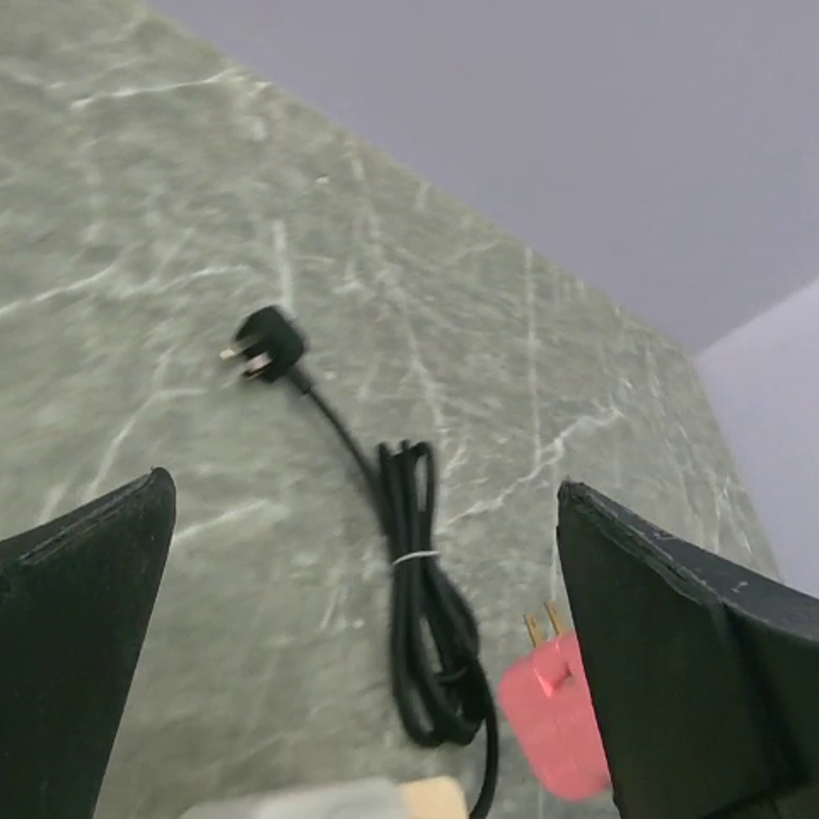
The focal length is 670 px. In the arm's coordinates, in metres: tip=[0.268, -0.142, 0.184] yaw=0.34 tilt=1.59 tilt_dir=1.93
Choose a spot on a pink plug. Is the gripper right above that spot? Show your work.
Pink plug: at (546, 700)
Spot straight below the gripper: (84, 689)
Error right in the picture ~ 0.153 m
Error up in the picture ~ 0.005 m
Picture right, in the arm's axes = (cos(yaw), sin(yaw)) = (cos(0.34), sin(0.34)) = (0.943, 0.333)
Picture up, in the arm's axes = (-sin(yaw), cos(yaw)) = (-0.333, 0.943)
Move = error right * picture right + error up * picture up = 0.153 * (0.943, 0.333) + 0.005 * (-0.333, 0.943) = (0.143, 0.056) m
New position = tip + move = (0.268, -0.142) + (0.143, 0.056) = (0.411, -0.086) m
Distance to move = sqrt(0.143**2 + 0.056**2) = 0.154 m
Lined up (within 0.02 m)? 0.154 >= 0.02, so no
